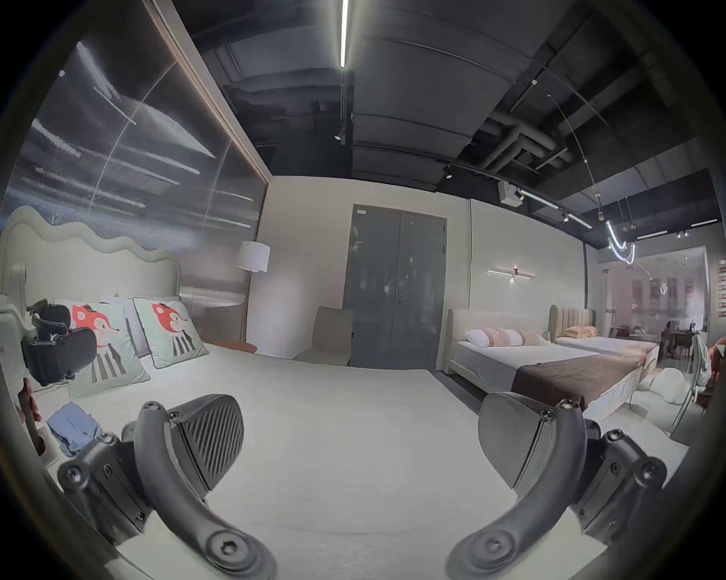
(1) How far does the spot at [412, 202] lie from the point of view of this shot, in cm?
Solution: Its depth is about 305.9 centimetres.
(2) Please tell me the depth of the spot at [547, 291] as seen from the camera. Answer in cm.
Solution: It's 315.4 centimetres away.
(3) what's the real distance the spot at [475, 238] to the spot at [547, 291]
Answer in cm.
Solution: 195.9 centimetres
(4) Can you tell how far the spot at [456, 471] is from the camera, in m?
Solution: The depth is 0.413 metres.
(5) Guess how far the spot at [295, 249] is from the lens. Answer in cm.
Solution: The depth is 288.8 centimetres.
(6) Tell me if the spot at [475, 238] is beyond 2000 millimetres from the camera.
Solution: Yep.
